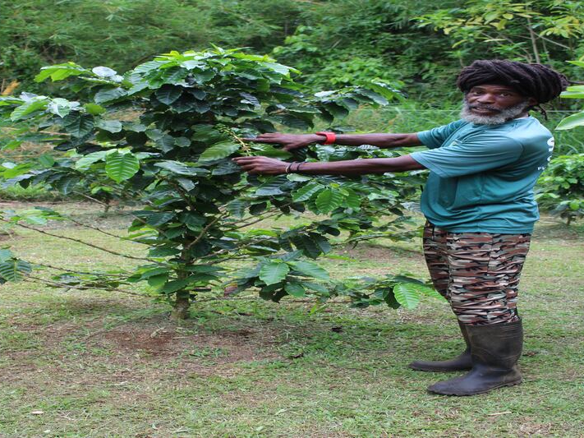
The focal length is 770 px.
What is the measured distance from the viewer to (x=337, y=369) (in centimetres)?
380

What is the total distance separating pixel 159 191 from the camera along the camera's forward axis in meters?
3.80

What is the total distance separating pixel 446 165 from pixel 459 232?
1.10 feet

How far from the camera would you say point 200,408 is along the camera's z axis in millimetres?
3257

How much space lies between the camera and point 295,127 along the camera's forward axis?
413 centimetres

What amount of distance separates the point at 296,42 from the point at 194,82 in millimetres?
10184

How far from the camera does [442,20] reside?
38.9ft

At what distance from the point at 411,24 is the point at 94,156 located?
11.3m

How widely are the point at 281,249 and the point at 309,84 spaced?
8426 millimetres

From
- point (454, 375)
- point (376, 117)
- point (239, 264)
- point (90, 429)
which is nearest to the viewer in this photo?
point (90, 429)

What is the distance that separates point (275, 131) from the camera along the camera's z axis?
400 centimetres

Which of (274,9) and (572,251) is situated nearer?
(572,251)

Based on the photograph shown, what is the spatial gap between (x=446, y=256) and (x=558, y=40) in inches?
406

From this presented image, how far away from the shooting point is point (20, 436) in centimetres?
296

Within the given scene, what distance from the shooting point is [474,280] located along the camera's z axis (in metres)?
3.38

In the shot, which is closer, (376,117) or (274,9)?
(376,117)

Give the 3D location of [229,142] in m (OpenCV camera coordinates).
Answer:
(-0.29, -0.36, 3.61)

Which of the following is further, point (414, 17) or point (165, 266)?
point (414, 17)

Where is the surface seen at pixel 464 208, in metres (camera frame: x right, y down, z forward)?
(0.76, -0.05, 3.38)

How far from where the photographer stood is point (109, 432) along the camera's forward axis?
3.00 meters

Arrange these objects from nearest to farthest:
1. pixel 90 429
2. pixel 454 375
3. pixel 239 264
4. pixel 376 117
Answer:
pixel 90 429
pixel 454 375
pixel 239 264
pixel 376 117

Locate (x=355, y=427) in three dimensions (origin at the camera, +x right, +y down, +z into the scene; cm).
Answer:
(25, 83, 306)

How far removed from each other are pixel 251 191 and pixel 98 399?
1.31 metres
